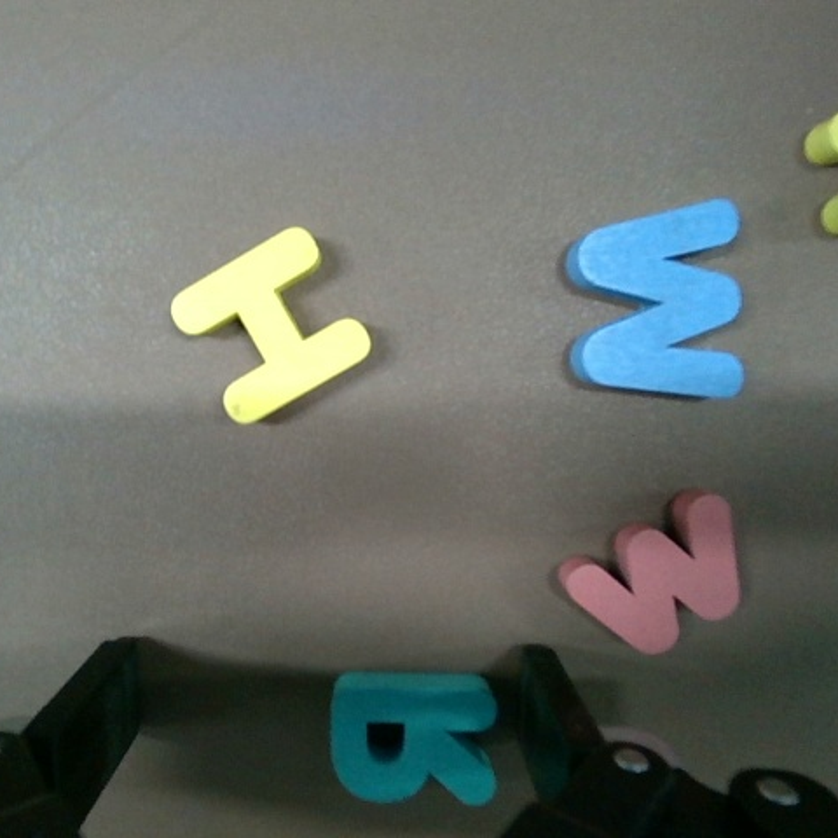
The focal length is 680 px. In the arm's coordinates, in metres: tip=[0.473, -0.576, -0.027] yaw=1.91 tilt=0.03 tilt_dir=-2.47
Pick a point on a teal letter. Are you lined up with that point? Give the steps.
Teal letter: at (411, 734)
Spot straight below the gripper: (329, 682)
Gap right in the image ≈ 0.019 m
Gap up in the image ≈ 0.002 m
Image right, in the arm's axes = (cos(yaw), sin(yaw)) = (cos(1.91), sin(1.91)) = (-0.333, 0.943)
Image up, in the arm's axes = (-sin(yaw), cos(yaw)) = (-0.943, -0.333)
Move = gap right × image right + gap up × image up = 0.019 × (-0.333, 0.943) + 0.002 × (-0.943, -0.333) = (-0.008, 0.017) m
Goal = tip + move = (0.473, -0.576) + (-0.008, 0.017) = (0.465, -0.559) m
Length of the move = √((-0.008)² + 0.017²) = 0.019 m
Lined up (within 0.02 m)? 0.019 < 0.02, so yes
